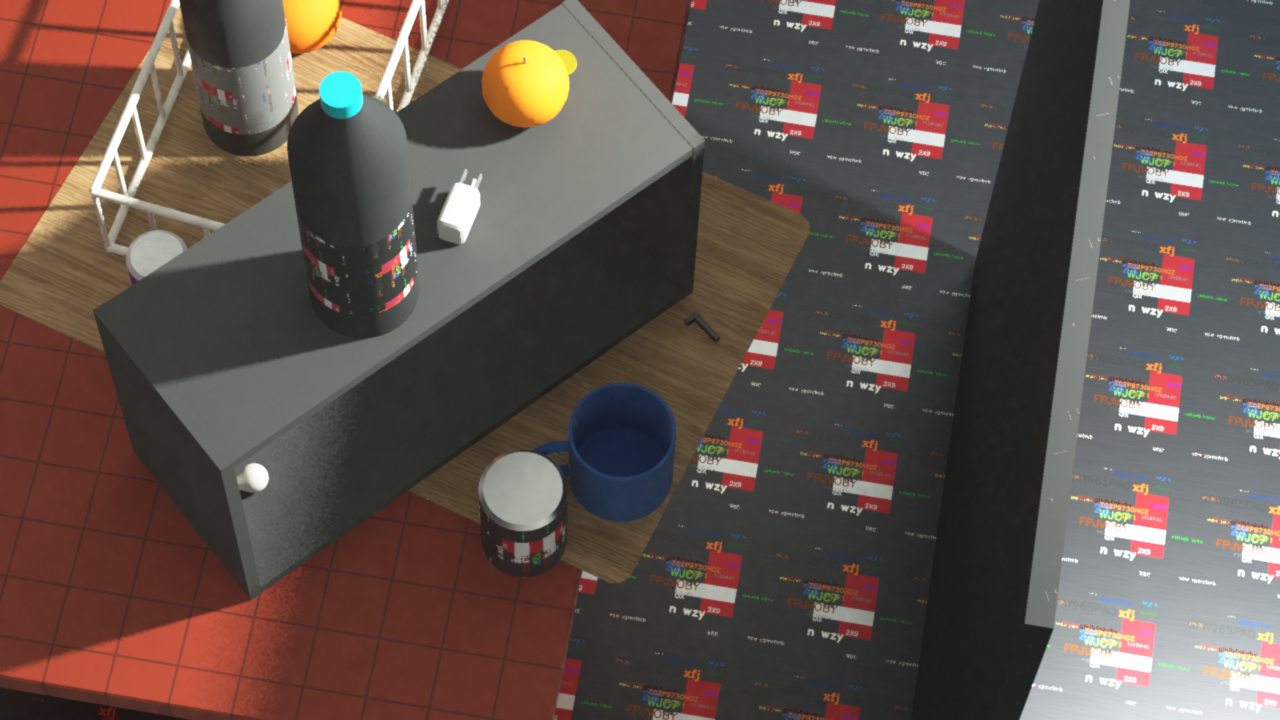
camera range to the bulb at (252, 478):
2.77 m
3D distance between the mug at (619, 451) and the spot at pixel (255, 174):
0.43 m
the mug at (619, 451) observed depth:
2.83 m
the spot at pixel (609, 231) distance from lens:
2.91 m
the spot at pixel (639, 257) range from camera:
2.90 m
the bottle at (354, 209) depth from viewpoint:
2.38 m
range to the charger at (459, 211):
2.59 m
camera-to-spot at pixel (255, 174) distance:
2.94 m
